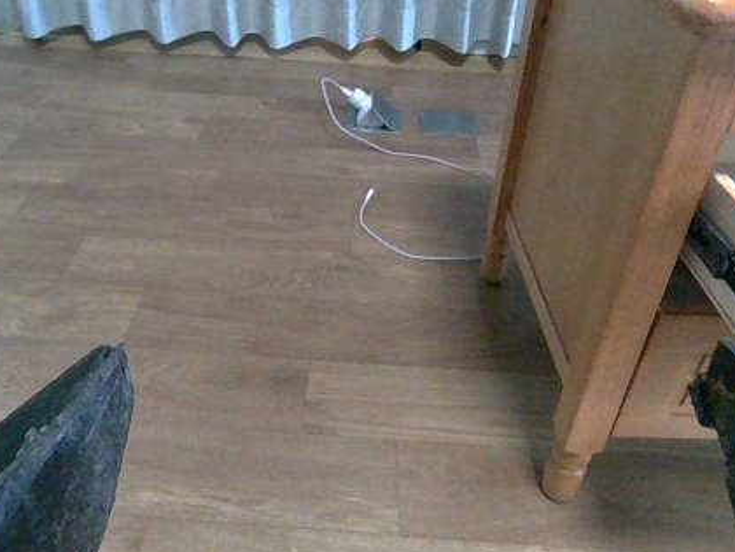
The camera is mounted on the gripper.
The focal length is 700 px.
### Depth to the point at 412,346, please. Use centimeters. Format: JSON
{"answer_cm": 91.3}

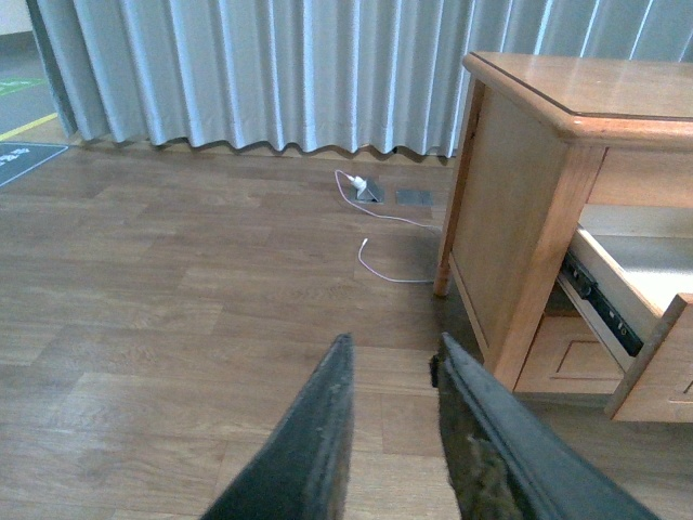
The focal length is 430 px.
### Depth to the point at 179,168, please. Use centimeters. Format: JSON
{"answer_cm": 161.8}

